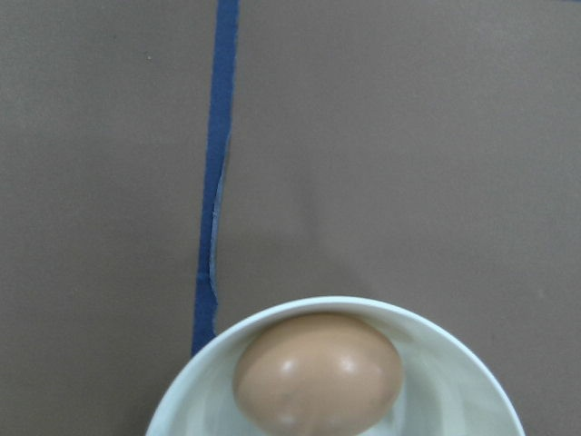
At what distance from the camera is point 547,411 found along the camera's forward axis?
0.177 metres

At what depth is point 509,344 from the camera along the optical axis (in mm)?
179

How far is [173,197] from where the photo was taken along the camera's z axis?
18.1cm

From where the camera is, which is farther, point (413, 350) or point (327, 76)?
point (327, 76)

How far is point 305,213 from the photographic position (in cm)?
18.2

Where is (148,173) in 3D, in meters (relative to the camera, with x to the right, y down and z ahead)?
(-0.061, -0.020, 0.182)

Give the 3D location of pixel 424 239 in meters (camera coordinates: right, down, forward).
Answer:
(0.057, 0.008, 0.182)

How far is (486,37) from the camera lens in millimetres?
190

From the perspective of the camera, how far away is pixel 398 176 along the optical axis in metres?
0.184

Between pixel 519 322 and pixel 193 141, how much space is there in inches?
6.30

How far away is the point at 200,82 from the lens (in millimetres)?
186

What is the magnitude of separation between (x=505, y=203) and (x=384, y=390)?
0.098 meters

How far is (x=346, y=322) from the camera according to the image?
15.1 cm

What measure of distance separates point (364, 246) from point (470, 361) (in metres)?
0.059

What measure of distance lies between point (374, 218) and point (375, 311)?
0.144 feet

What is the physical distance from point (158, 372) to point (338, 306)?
8.1 centimetres

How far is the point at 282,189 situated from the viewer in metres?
0.183

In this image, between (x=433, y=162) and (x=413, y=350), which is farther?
(x=433, y=162)

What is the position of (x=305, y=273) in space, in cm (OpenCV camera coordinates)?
(0.6, 2.3, 18.0)

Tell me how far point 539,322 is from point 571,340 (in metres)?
0.016
